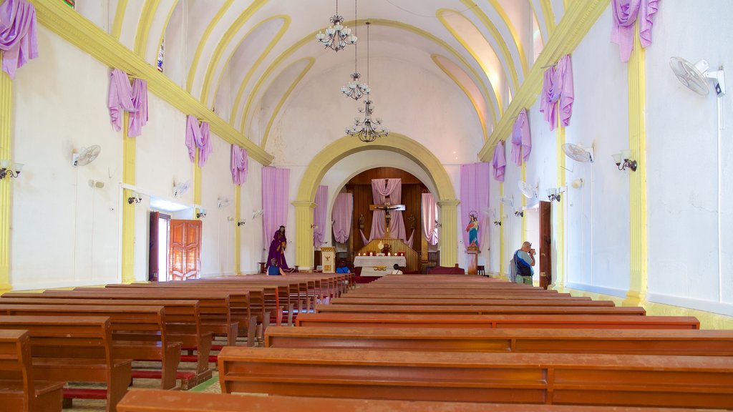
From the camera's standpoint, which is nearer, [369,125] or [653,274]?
[653,274]

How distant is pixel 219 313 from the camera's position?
255 inches

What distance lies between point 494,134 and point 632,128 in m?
9.53

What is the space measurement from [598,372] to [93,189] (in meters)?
9.16

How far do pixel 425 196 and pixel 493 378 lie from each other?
26.5 meters

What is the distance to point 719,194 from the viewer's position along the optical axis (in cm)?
471

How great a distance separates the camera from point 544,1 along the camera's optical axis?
9820mm

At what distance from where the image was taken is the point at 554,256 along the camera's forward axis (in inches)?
396

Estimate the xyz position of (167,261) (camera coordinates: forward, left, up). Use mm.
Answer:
(12766, 4503, -1258)

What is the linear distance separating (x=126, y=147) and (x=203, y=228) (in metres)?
4.25

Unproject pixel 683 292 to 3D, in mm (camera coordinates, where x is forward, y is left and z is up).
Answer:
(5395, -3034, -833)

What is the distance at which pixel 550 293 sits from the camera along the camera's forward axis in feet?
21.4

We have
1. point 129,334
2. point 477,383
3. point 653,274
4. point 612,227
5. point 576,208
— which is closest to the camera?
point 477,383

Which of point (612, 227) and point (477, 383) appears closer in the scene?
point (477, 383)

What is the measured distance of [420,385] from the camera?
193cm

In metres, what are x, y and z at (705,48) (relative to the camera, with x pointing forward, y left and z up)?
(4.96, -2.98, 1.39)

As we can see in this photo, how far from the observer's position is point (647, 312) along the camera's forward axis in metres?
6.21

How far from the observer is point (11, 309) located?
14.3 feet

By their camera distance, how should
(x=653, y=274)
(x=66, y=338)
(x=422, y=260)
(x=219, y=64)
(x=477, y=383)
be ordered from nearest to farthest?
(x=477, y=383) → (x=66, y=338) → (x=653, y=274) → (x=219, y=64) → (x=422, y=260)

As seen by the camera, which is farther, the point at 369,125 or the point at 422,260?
the point at 422,260

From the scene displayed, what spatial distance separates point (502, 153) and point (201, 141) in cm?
790

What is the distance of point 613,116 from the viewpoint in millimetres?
7270

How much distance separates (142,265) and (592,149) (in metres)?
8.53
